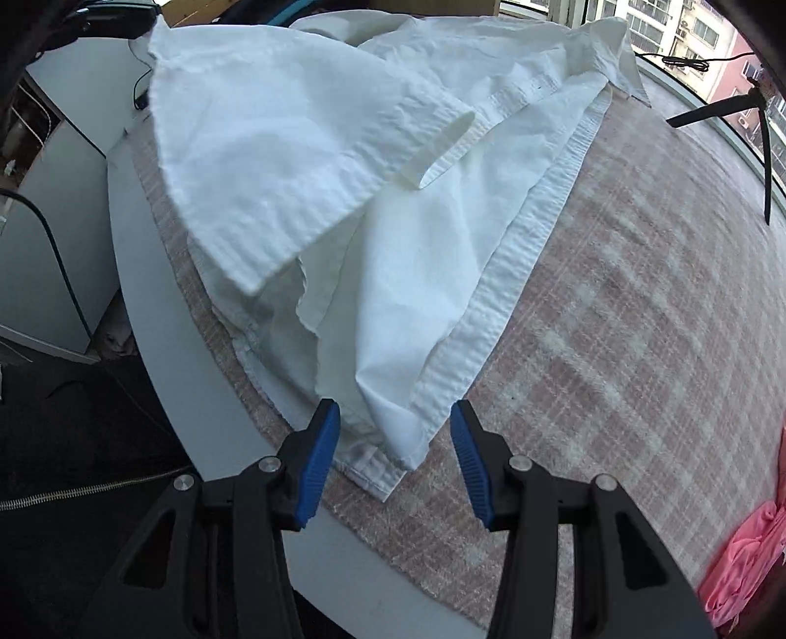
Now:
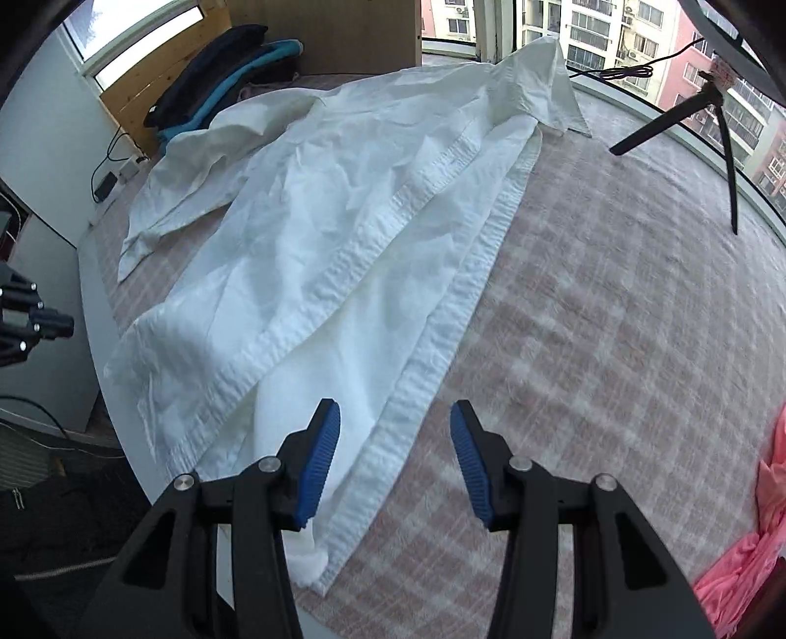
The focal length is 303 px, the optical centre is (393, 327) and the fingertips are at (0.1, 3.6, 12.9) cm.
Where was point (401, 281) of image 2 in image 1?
[500, 160]
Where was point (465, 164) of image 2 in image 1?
[550, 93]
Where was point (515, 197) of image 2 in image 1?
[593, 127]
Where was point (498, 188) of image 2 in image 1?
[580, 116]
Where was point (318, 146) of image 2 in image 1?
[413, 49]
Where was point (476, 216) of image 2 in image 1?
[564, 129]
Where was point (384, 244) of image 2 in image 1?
[488, 127]
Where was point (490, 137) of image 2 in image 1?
[567, 82]
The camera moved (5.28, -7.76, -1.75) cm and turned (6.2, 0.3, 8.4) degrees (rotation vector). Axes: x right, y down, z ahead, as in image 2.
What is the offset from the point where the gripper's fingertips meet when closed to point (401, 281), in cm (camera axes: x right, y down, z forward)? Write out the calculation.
Match in image 1: (500, 160)
Lens distortion: too large to triangulate
Estimated depth ≈ 20.0 cm
Right of the camera = (x - centre x) · depth / focal length = (401 - 393) · 20.0 / 303 = 0.5 cm
Down from the camera = (y - centre y) · depth / focal length = (281 - 327) · 20.0 / 303 = -3.0 cm
From the fingertips = (right, down, depth) - fingertips = (0.5, -3.0, 20.0) - (0.1, 3.6, 12.9) = (0.4, -6.6, 7.1) cm
Between the fingers? no
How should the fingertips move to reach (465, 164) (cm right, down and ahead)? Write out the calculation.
Match in image 1: (550, 93)
Lens distortion: too large to triangulate
Estimated depth ≈ 22.7 cm
Right of the camera ≈ 6.2 cm
Down from the camera ≈ -13.9 cm
From the fingertips = (right, down, depth) - fingertips = (6.2, -13.9, 22.7) - (0.1, 3.6, 12.9) = (6.1, -17.5, 9.8) cm
Between the fingers? no
